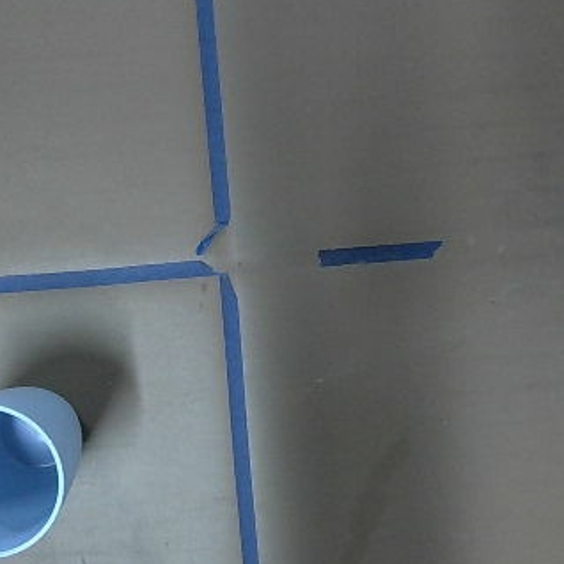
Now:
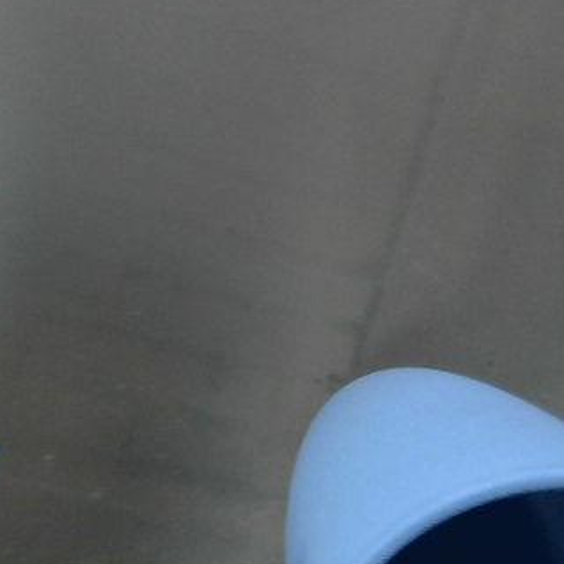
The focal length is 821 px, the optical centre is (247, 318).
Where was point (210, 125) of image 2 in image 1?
[497, 34]
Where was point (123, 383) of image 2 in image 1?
[496, 185]
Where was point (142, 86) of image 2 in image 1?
[456, 28]
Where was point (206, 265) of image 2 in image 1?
[518, 107]
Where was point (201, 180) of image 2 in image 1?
[501, 64]
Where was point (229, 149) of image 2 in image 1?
[511, 43]
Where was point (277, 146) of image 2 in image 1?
[535, 32]
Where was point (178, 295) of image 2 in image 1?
[509, 129]
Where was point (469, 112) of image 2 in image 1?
out of view
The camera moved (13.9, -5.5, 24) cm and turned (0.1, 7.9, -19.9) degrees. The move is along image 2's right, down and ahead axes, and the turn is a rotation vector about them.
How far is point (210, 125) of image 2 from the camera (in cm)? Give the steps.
Match in image 1: (497, 34)
Lens distortion: small
With the camera's turn undone = (497, 34) rotated by (-0.1, -7.9, 19.9) degrees = (457, 126)
Parallax in x = 457 - 210 = 247 px
Pixels from centre = 457 - 247 = 210 px
Depth = (focal length * move right - pixels from centre * move ahead) / parallax = (821 * 13.9 - 210 * 24) / 247 = (11411.9 - 5040) / 247 = 6371.9 / 247 = 25.8 cm
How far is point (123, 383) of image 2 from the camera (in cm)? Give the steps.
Match in image 1: (496, 185)
Lens distortion: small
With the camera's turn undone = (496, 185) rotated by (-0.1, -7.9, 19.9) degrees = (407, 261)
Parallax in x = 407 - 123 = 284 px
Pixels from centre = 407 - 247 = 160 px
Depth = (focal length * move right - pixels from centre * move ahead) / parallax = (821 * 13.9 - 160 * 24) / 284 = (11411.9 - 3840) / 284 = 7571.9 / 284 = 26.7 cm
